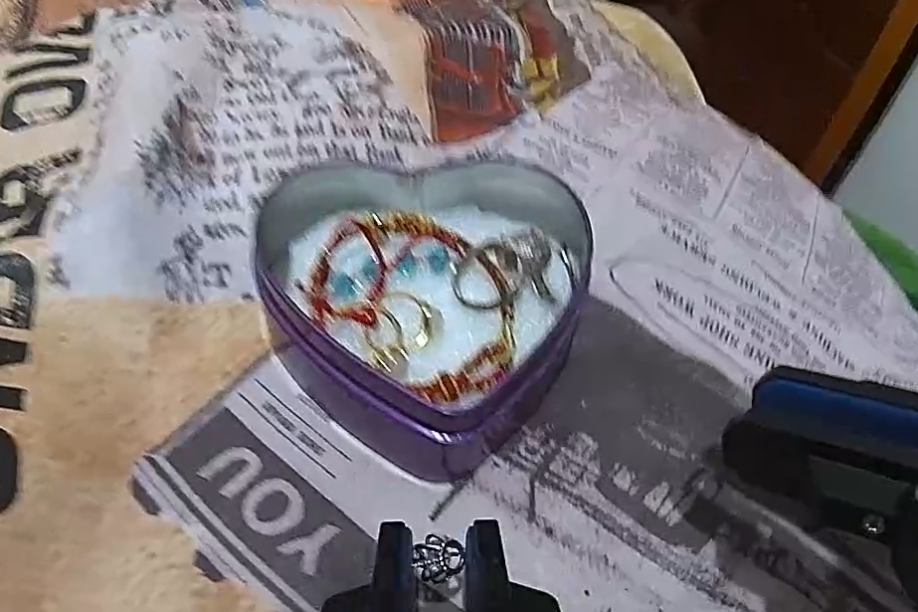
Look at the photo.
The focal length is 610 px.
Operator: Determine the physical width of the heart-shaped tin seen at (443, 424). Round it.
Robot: About 0.08 m, judging by the image.
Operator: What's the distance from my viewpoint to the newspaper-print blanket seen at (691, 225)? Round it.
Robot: Approximately 0.22 m.
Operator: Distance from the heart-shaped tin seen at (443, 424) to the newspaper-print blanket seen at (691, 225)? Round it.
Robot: Close to 0.15 m.
